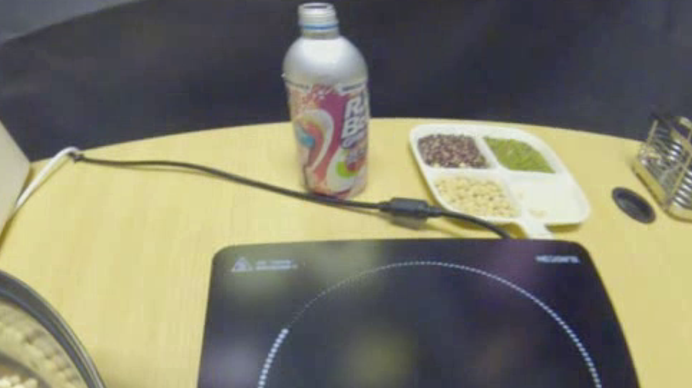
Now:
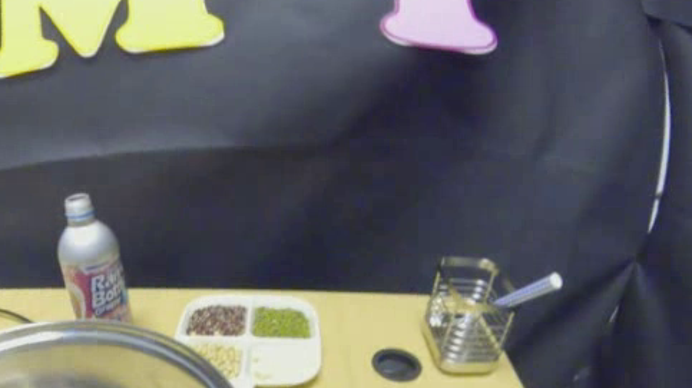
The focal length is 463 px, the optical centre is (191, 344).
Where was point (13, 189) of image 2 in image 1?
[123, 31]
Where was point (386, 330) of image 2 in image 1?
[608, 168]
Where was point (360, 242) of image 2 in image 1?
[531, 81]
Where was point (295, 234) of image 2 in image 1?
[471, 67]
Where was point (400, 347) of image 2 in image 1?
[627, 187]
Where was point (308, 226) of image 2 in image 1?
[483, 61]
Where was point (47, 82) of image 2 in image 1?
out of view
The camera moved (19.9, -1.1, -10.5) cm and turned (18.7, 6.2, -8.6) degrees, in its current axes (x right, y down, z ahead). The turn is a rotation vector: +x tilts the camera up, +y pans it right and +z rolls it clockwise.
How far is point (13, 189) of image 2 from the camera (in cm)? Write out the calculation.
In image 1: (123, 31)
Lens distortion: too large to triangulate
Depth by eye ≈ 65.6 cm
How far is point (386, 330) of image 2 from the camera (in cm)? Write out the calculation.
In image 1: (608, 168)
Lens distortion: too large to triangulate
Depth by eye ≈ 48.7 cm
